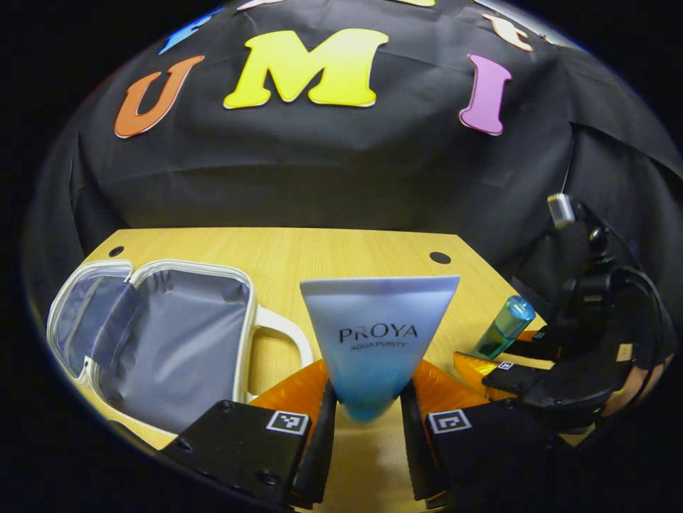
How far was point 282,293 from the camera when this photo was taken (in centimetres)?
36.7

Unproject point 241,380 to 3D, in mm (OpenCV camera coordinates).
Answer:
(-104, 136, 175)

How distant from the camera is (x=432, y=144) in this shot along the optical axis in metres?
0.451

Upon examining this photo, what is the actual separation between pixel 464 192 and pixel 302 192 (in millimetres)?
434

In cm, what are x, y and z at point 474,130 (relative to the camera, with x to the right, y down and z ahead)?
(32.4, -37.3, 41.8)

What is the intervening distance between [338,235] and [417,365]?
0.491 m

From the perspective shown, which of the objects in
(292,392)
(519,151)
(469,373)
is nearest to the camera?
(292,392)

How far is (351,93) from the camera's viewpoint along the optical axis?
0.378m

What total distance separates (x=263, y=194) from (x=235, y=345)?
39.4 cm

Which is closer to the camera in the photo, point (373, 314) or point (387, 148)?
point (373, 314)

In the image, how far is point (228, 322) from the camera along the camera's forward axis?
0.909ft

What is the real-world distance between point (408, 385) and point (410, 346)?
4.3cm

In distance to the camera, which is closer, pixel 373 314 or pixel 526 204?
pixel 373 314

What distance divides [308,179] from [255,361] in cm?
43.4

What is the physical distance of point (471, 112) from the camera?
38.3 centimetres

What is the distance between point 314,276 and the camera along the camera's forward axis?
1.356 feet

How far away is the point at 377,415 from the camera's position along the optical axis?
10.8cm

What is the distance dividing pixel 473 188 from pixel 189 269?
0.682 m

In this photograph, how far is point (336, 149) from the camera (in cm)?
45.6

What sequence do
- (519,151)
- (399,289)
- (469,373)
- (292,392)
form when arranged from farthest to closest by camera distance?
(519,151)
(469,373)
(292,392)
(399,289)

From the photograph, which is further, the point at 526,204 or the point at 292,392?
the point at 526,204

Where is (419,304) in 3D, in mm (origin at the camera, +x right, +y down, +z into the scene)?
(26, 18, 71)

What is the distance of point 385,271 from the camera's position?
1.454ft
